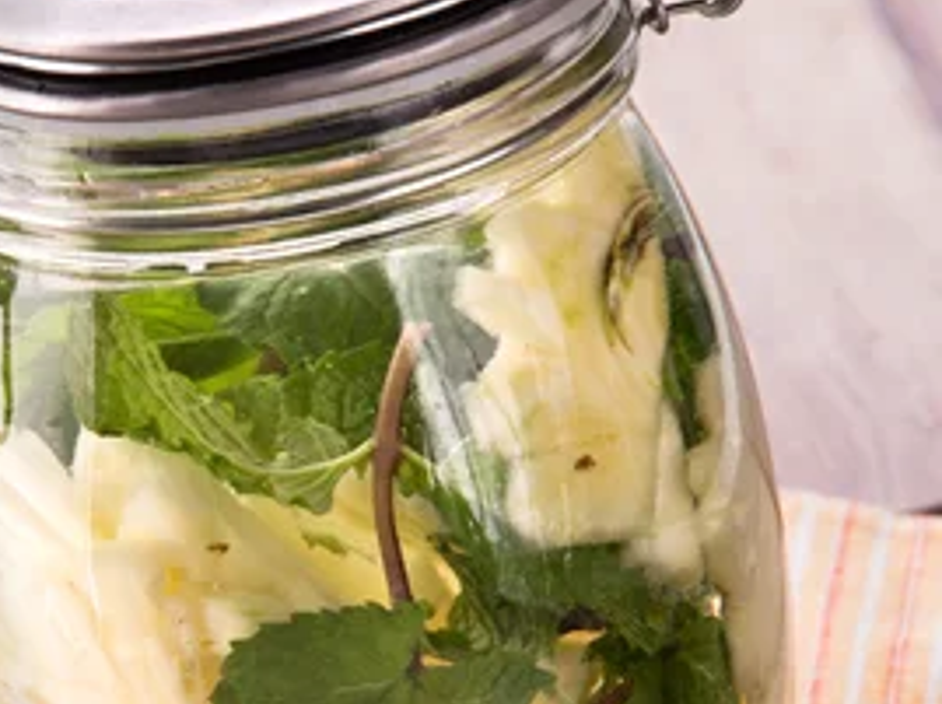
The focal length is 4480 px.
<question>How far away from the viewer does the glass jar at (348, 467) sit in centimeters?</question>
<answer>59.8</answer>
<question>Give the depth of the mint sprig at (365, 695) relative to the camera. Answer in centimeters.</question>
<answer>59.5</answer>
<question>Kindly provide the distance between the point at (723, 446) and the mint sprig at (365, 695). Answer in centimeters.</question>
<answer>6.9</answer>
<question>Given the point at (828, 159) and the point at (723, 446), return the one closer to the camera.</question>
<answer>point at (723, 446)</answer>
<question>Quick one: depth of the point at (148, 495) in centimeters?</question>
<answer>60.5</answer>
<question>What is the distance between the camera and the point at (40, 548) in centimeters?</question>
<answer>62.0</answer>
